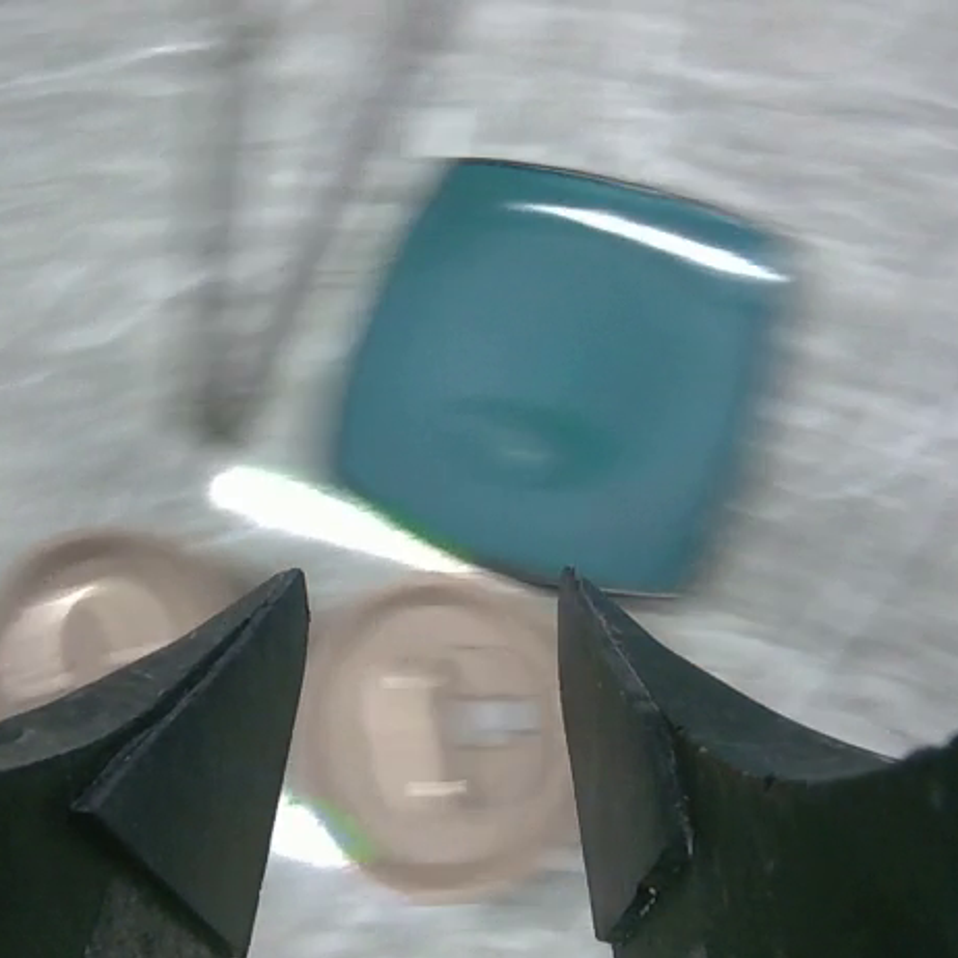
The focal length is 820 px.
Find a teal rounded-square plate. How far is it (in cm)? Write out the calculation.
Position in the image: (558, 372)
Endpoints: (502, 570), (612, 181)
Apparent size = √((612 - 502)² + (570 - 181)²) = 404 px
Actual size ≈ 18.6 cm
Distance = focal length × actual size / apparent size = 820 × 18.6 / 404 = 37.8 cm
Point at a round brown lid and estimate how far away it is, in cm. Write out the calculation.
Position in the image: (434, 766)
Endpoints: (414, 580), (446, 900)
Apparent size = √((446 - 414)² + (900 - 580)²) = 322 px
Actual size ≈ 11.6 cm
Distance = focal length × actual size / apparent size = 820 × 11.6 / 322 = 29.5 cm
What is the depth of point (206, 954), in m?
0.094
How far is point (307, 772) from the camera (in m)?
0.300
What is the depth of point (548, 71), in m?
0.416
